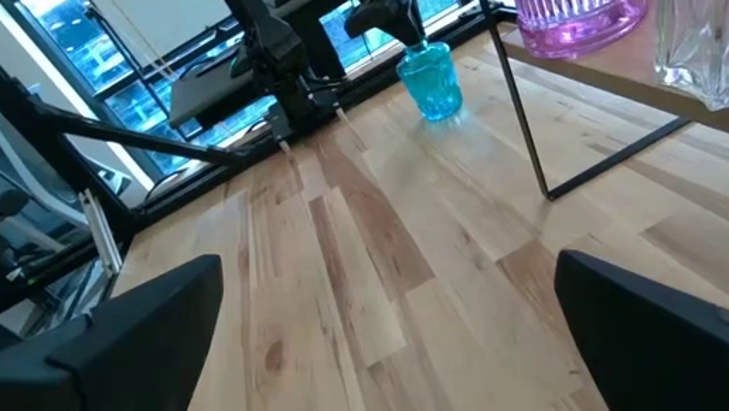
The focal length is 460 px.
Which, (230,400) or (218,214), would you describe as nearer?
(230,400)

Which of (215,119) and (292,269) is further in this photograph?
(215,119)

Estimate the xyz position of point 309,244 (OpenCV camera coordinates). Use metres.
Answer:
(-0.061, 0.043, 0.506)

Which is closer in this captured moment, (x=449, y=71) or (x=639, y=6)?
(x=639, y=6)

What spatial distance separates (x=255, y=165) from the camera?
0.777 metres

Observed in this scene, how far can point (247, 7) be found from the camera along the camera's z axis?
648 mm

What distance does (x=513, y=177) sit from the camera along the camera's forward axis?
17.14 inches

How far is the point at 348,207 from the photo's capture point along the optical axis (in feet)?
1.739

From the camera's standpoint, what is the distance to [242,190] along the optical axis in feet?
2.343

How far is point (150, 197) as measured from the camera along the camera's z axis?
89.4 centimetres

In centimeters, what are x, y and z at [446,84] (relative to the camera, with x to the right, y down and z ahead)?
(10.1, -15.0, 56.9)

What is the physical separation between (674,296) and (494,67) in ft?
1.992

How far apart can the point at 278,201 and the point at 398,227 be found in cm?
22.6

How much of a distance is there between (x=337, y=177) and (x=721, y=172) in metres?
0.394

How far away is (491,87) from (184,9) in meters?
3.138

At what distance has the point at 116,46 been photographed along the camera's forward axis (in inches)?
127.08

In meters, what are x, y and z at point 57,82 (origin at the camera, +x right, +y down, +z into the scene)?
(-2.211, -0.880, 3.169)

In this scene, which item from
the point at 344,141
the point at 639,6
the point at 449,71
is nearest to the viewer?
the point at 639,6

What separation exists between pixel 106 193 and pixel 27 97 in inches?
7.18

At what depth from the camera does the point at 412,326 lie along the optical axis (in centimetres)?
35.4

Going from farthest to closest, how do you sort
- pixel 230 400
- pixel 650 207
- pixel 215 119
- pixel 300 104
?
pixel 215 119, pixel 300 104, pixel 230 400, pixel 650 207

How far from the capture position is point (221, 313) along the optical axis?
0.482 meters
